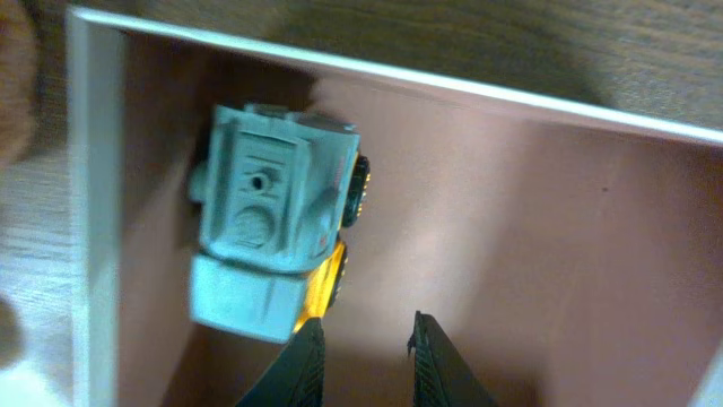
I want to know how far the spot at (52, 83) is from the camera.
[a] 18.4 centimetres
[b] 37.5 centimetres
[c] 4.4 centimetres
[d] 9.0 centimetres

[a] 18.4 centimetres

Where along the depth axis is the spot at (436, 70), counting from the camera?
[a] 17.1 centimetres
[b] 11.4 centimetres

[a] 17.1 centimetres

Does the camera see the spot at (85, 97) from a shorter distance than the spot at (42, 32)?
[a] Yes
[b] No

[a] Yes

